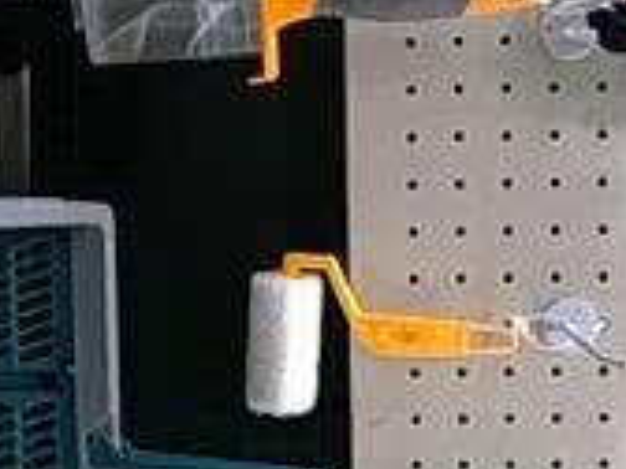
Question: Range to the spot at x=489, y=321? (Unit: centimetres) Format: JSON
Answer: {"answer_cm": 49.0}

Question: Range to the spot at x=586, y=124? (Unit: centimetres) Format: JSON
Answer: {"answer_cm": 48.0}

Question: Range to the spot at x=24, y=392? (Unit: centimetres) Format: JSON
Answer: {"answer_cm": 42.8}

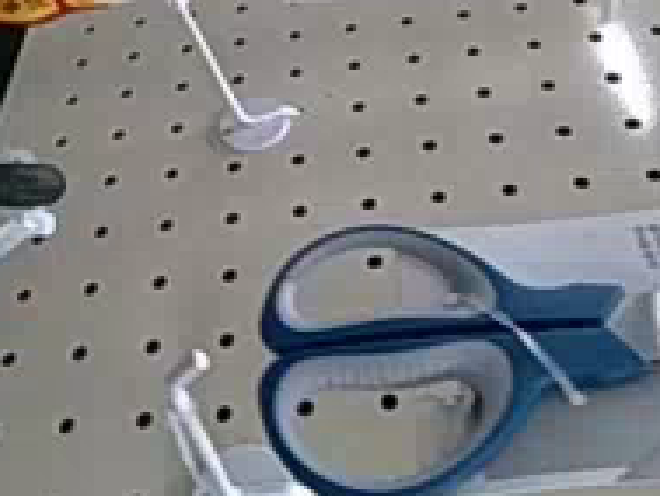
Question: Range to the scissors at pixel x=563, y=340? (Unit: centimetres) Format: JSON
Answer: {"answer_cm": 17.7}

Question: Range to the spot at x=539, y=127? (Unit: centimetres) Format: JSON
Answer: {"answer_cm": 33.4}

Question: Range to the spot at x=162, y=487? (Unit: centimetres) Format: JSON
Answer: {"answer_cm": 26.0}

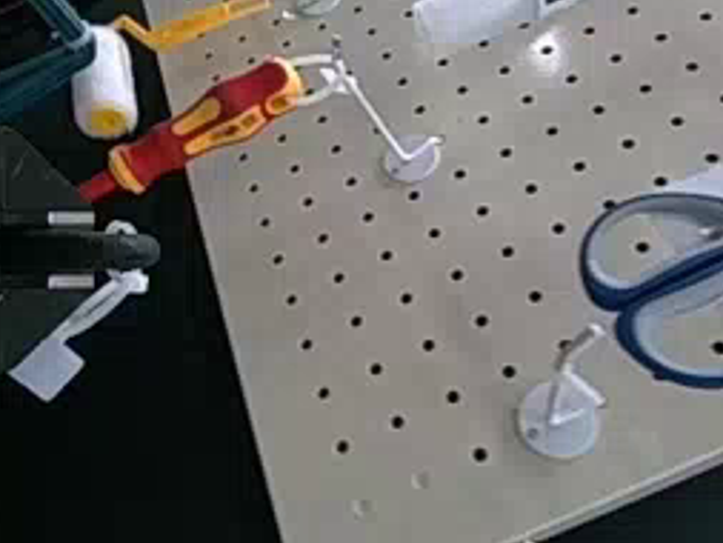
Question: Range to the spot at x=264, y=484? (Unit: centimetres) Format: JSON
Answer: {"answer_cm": 31.0}

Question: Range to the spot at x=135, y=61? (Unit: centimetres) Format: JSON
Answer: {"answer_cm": 50.7}

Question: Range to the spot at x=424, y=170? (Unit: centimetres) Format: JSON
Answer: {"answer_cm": 36.2}

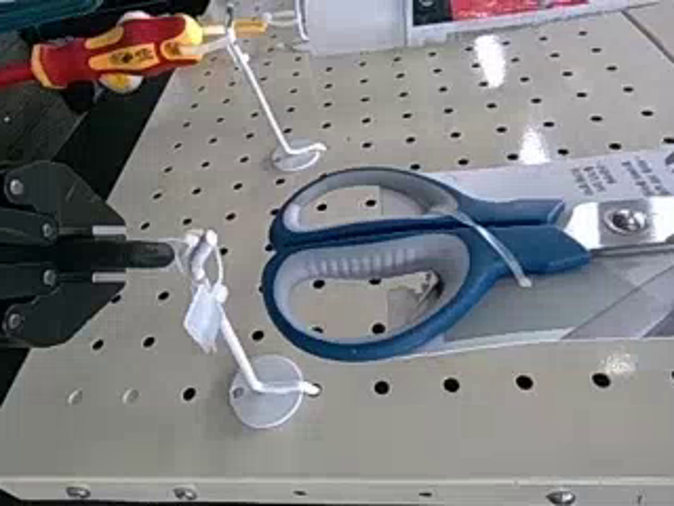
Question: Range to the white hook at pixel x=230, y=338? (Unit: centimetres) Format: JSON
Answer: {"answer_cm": 16.4}

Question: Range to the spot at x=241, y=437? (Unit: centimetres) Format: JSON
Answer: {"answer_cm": 19.0}

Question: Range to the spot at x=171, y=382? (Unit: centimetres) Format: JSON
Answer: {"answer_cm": 21.1}

